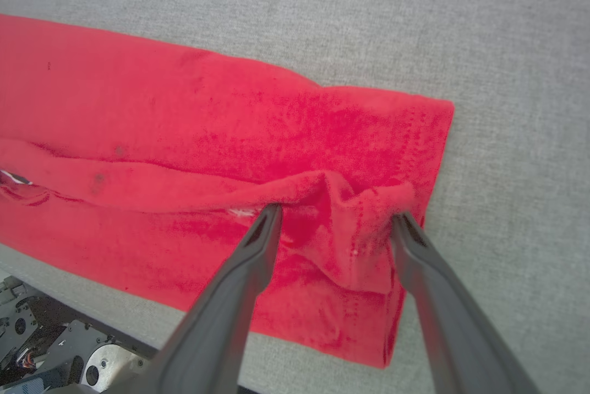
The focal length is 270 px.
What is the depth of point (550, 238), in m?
0.118
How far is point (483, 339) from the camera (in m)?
0.059
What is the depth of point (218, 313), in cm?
6.5
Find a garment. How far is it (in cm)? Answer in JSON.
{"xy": [163, 135], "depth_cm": 14.4}
